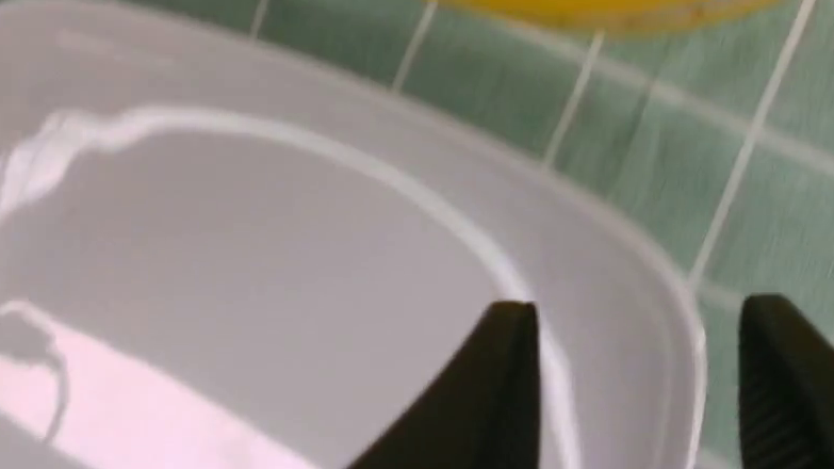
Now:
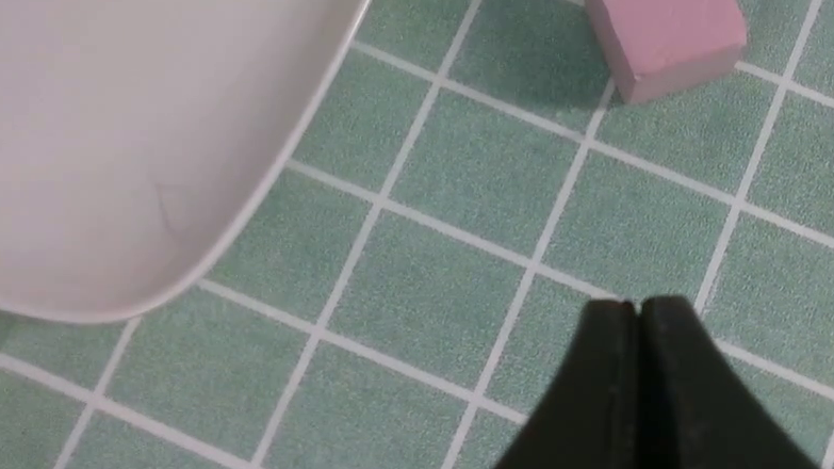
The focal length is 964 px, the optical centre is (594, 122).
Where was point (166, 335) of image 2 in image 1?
out of view
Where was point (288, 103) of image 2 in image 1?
out of view
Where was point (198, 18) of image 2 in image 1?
out of view
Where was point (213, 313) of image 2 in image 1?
out of view
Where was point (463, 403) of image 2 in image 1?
out of view
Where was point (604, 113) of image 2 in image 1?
out of view
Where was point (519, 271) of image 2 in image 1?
out of view
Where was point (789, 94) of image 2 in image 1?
out of view
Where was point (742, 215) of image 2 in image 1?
out of view
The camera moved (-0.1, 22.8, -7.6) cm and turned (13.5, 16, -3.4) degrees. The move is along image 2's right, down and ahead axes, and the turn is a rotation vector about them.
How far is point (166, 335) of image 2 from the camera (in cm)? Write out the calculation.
In image 1: out of view, so can't triangulate
Estimated depth ≈ 28.1 cm
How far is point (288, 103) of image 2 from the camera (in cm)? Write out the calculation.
In image 1: out of view, so can't triangulate
Estimated depth ≈ 27.8 cm
